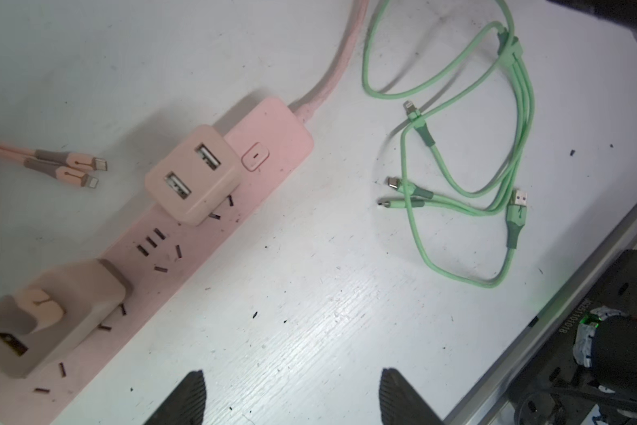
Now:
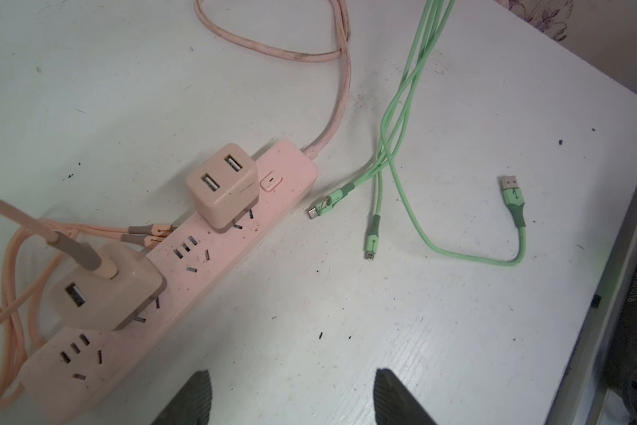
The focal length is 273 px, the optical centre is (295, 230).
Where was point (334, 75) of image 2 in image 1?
out of view
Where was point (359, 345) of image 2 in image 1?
[293, 330]
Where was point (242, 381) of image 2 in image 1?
[163, 347]
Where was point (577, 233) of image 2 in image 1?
[544, 257]
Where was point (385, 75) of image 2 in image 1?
[410, 9]
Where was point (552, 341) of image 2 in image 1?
[477, 354]
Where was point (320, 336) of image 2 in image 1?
[255, 315]
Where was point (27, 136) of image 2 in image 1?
out of view
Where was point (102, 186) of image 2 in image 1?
[1, 81]
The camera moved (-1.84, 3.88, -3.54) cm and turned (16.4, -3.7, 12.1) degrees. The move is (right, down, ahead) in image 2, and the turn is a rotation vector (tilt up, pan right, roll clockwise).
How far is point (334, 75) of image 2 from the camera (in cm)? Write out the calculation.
Match in image 1: out of view, so can't triangulate
Depth by eye ~ 29.6 cm
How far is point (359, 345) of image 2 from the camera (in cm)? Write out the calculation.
Match in image 1: (293, 330)
Lens distortion: small, but non-square pixels can throw off triangulation
Depth by eye ~ 21.0 cm
